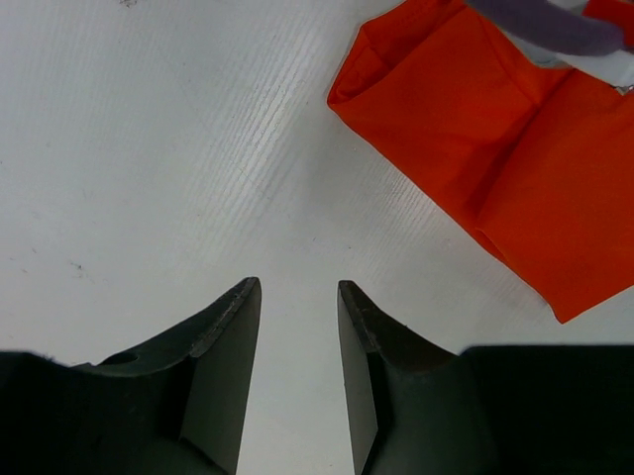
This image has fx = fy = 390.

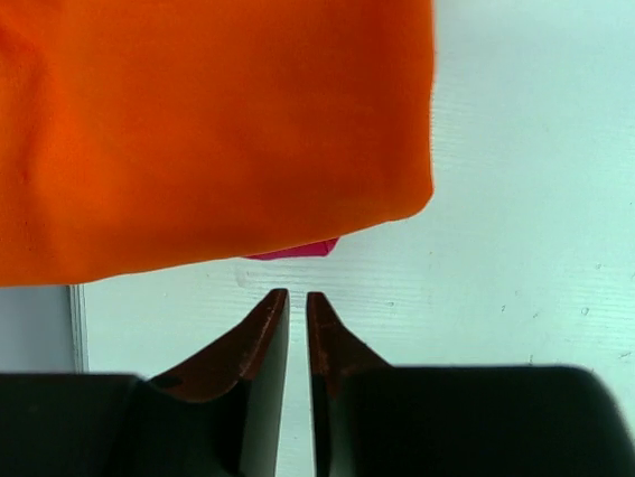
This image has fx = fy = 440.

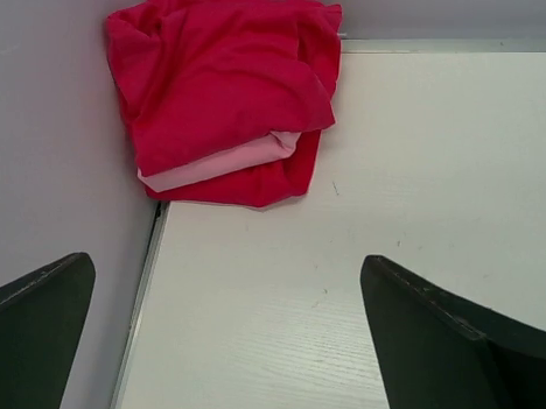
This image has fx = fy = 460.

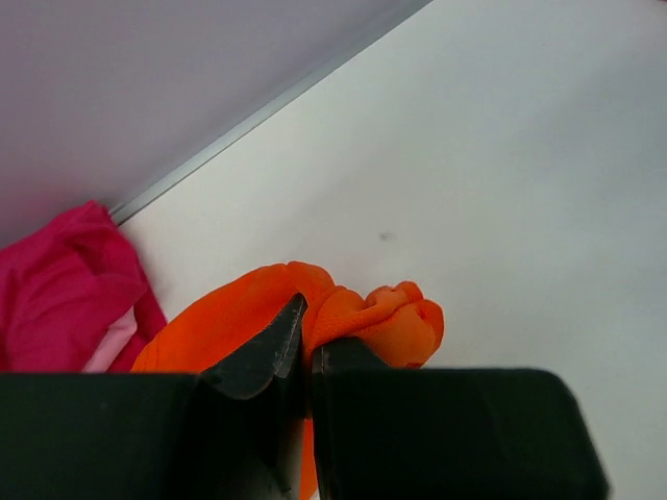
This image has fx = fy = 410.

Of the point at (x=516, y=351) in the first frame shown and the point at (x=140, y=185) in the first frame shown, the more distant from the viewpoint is the point at (x=140, y=185) in the first frame shown.
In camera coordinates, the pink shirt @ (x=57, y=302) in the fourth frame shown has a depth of 48.5 cm.
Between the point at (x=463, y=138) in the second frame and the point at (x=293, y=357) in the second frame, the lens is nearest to the point at (x=463, y=138) in the second frame.
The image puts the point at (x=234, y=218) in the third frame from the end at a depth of 16.1 cm.
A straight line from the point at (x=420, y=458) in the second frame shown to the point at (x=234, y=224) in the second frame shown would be 13.8 cm long.
